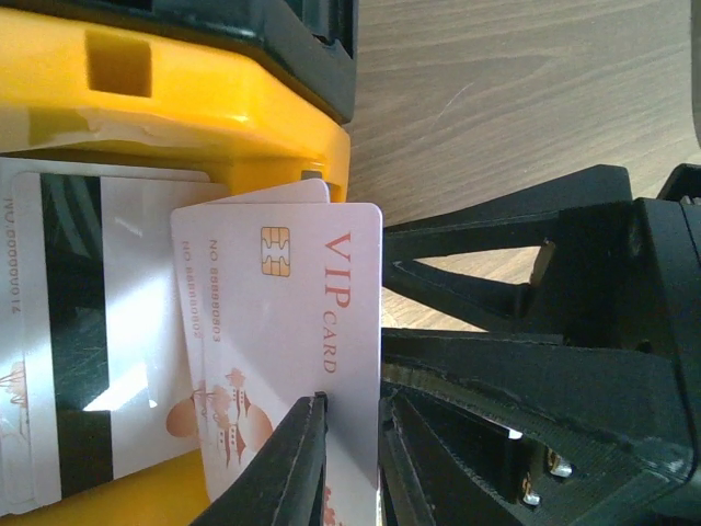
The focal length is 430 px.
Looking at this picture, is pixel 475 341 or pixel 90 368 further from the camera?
pixel 90 368

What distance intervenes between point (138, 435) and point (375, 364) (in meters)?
0.082

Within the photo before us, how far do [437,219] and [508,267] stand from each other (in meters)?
0.091

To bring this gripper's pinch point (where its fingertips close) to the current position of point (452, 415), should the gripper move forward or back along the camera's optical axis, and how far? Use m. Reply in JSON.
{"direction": "forward", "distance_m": 0.022}

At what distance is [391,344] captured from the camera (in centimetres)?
9.9

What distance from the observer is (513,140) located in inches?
7.35

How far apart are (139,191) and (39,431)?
0.065m

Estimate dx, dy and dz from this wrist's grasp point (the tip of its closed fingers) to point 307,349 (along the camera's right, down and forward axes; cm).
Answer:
(-1.0, -1.6, 0.0)

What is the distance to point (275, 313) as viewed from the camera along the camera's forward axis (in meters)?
0.099

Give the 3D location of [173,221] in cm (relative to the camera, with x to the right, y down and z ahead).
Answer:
(-4.8, -1.2, 11.6)

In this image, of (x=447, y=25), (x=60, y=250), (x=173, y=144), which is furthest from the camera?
(x=447, y=25)

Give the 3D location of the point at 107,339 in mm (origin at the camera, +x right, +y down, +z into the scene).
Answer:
(-64, 19, 113)

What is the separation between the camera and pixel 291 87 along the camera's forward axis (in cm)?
7.4

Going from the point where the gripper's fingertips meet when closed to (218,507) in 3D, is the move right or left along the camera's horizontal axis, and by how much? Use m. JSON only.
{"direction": "left", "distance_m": 0.017}

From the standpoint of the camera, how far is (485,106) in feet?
0.579

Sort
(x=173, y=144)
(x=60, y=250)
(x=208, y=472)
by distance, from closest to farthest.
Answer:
1. (x=173, y=144)
2. (x=60, y=250)
3. (x=208, y=472)

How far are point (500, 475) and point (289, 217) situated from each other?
0.283 feet

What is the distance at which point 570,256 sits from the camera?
0.389ft

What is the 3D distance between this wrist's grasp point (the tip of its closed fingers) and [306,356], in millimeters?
18

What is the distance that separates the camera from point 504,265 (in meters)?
0.199

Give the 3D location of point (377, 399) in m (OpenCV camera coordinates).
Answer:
(0.006, 0.026, 0.086)

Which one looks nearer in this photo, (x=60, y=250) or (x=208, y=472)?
(x=60, y=250)

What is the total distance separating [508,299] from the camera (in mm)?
148

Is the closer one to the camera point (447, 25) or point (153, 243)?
point (153, 243)

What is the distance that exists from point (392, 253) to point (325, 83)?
2.36 inches

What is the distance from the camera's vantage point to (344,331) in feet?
0.292

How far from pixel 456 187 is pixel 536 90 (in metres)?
0.060
